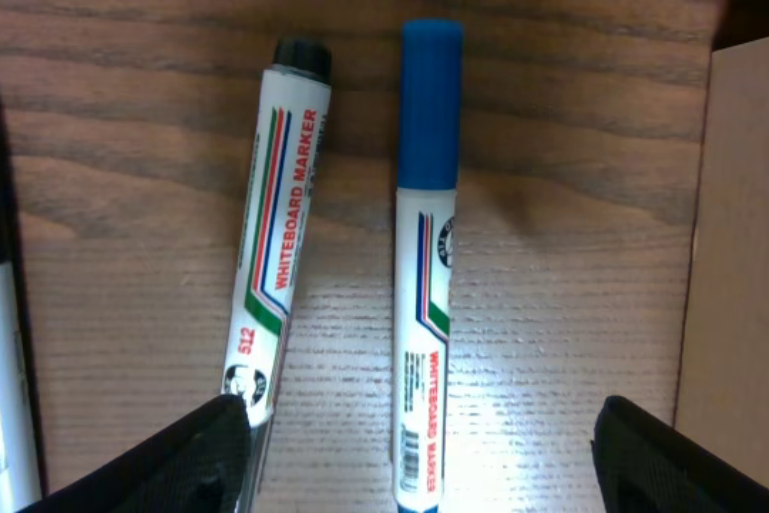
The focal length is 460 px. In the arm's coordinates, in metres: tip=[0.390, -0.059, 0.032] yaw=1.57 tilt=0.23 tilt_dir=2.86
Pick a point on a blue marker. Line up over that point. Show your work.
Blue marker: pixel (432, 36)
Going straight down, the gripper lands at: (406, 359)
Offset right in the picture ≈ 0.006 m
Offset up in the picture ≈ 0.080 m
Picture right, in the arm's axes = (cos(yaw), sin(yaw)) = (cos(1.57), sin(1.57)) = (0.001, 1.000)
Picture up, in the arm's axes = (-sin(yaw), cos(yaw)) = (-1.000, 0.001)
Move = offset right * picture right + offset up * picture up = 0.006 * (0.001, 1.000) + 0.080 * (-1.000, 0.001) = (-0.080, 0.006) m
Target = tip + move = (0.390, -0.059) + (-0.080, 0.006) = (0.310, -0.053) m
Distance to move = sqrt((-0.080)^2 + 0.006^2) = 0.080 m
Lined up before the move (within 0.02 m)? 0.080 >= 0.02, so no
